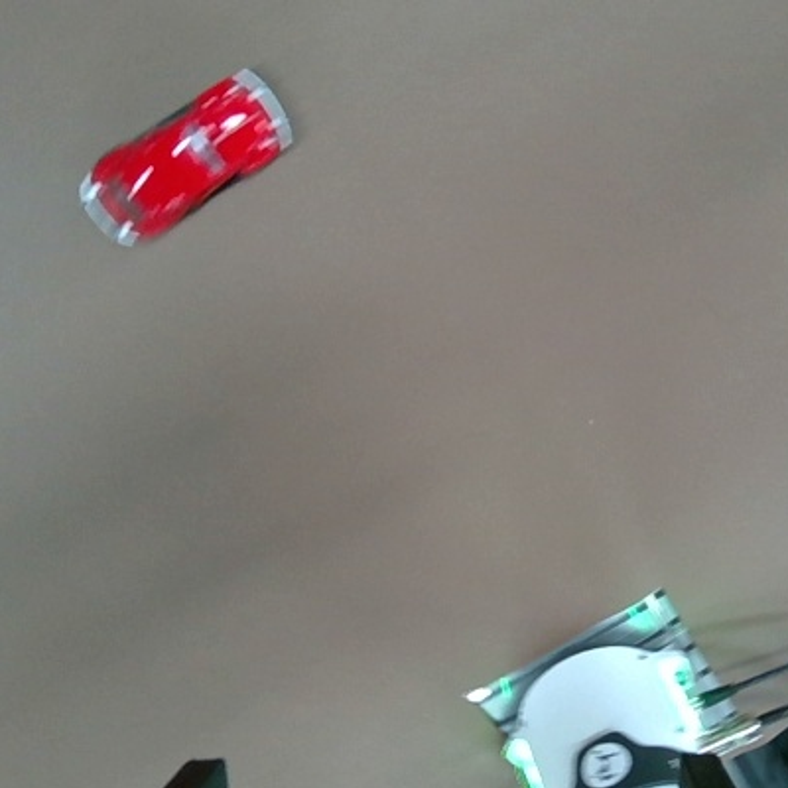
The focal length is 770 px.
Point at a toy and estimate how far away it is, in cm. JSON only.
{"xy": [156, 178], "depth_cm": 40.6}
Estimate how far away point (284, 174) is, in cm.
44.9
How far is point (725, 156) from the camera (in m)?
0.498
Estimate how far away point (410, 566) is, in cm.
60.0
